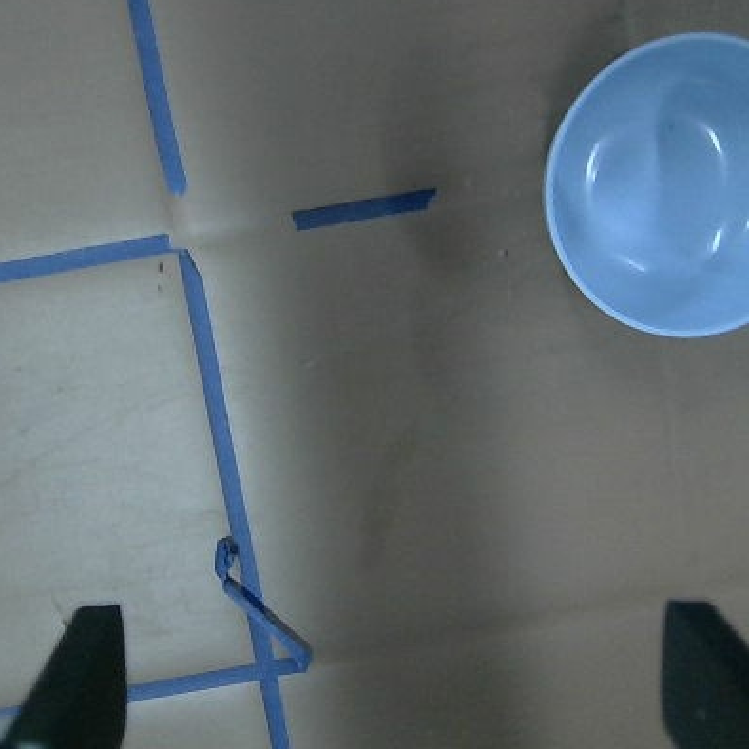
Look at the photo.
Camera view: the blue bowl located at 694,158 left or right of the gripper? Reply in plain English. Looks like right.
How much farther forward along the tool axis is the blue bowl located at 694,158 than the fingertips? Reply in plain English. 11 inches forward.
